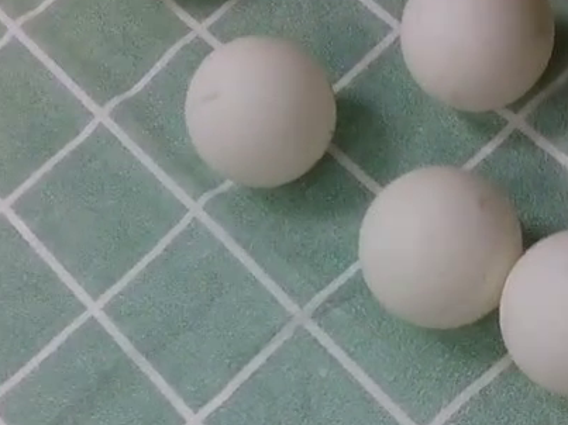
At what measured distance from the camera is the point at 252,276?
34.7cm

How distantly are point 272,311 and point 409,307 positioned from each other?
48 millimetres

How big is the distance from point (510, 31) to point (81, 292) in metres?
0.137

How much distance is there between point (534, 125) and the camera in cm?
34.5

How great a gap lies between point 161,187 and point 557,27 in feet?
0.393

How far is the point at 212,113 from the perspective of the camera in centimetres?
33.1

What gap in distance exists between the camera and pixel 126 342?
0.348 meters

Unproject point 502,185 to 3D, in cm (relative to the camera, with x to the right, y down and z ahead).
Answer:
(5.8, -0.7, 33.9)

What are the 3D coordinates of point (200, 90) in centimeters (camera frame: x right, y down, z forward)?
(-2.1, -3.1, 33.4)

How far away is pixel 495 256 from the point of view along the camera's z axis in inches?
11.82

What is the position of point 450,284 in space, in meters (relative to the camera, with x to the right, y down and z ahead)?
(0.039, 0.017, 0.298)

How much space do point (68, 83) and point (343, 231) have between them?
104mm

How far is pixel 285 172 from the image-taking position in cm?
33.8

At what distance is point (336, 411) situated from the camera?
32.2 cm

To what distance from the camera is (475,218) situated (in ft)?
0.983

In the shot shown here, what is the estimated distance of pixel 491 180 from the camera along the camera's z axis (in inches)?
12.32

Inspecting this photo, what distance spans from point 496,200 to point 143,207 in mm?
110
